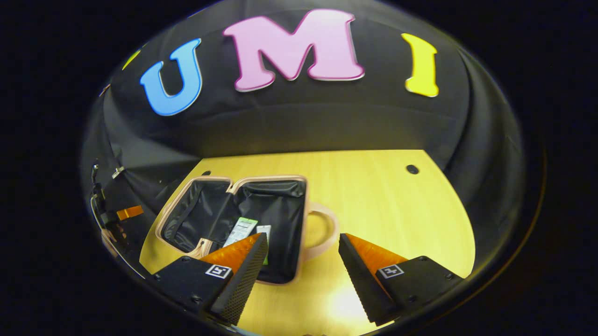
The surface at (306, 103) is how far from the camera? [m]
0.405

The surface at (341, 73) is how far from the camera? [m]
0.310

The surface at (255, 109) is how far from the camera? [m]
0.426

The surface at (239, 130) is how far from the camera? [m]
0.502

The surface at (358, 128) is how far from the camera? [m]
0.467

